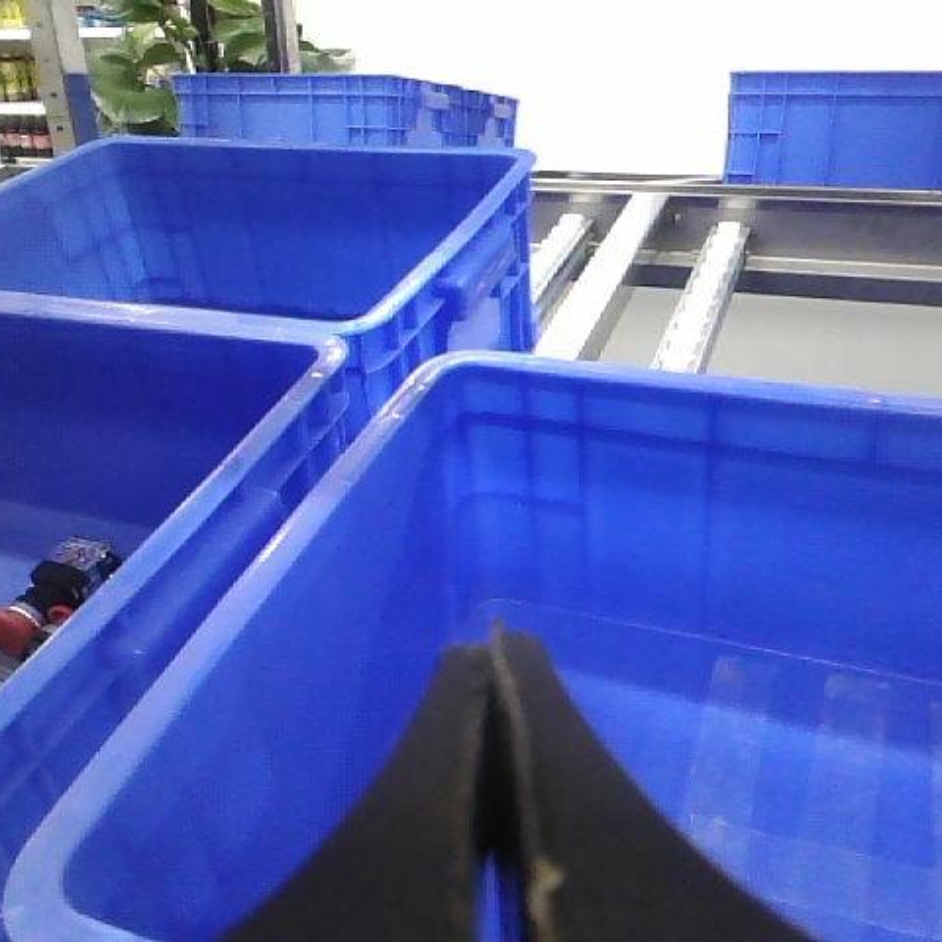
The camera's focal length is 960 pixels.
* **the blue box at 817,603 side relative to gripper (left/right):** Right
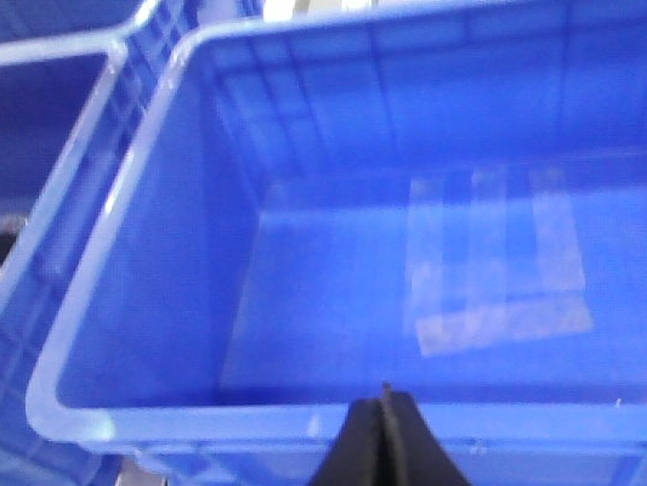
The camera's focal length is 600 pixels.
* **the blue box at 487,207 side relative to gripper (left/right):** Right
